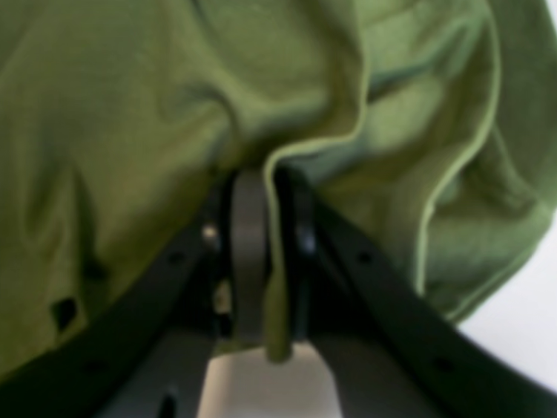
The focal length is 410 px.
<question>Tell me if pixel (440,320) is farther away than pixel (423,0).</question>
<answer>no</answer>
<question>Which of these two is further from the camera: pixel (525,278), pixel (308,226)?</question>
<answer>pixel (525,278)</answer>
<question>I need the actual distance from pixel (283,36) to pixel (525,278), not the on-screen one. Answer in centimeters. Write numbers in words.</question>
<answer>ten centimetres</answer>
